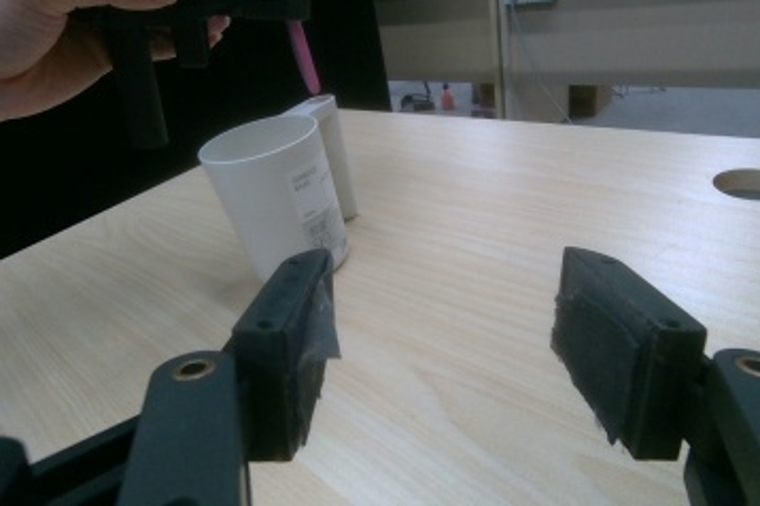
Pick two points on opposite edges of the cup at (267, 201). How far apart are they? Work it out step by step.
Physical span ≈ 6.7 cm
Edge pixels: (227, 212), (332, 184)
Span in pixels = √((332 - 227)² + (212 - 184)²) = 109 px
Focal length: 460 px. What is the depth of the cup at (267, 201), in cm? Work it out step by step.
Depth = focal length · physical span / span in pixels = 460 · 6.7 / 109 = 28.3 cm
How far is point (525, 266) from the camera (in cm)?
29.1
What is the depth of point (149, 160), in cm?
88.0
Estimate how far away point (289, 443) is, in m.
0.07
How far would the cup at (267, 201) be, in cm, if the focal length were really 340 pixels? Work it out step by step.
Depth = focal length · physical span / span in pixels = 340 · 6.7 / 109 = 20.9 cm
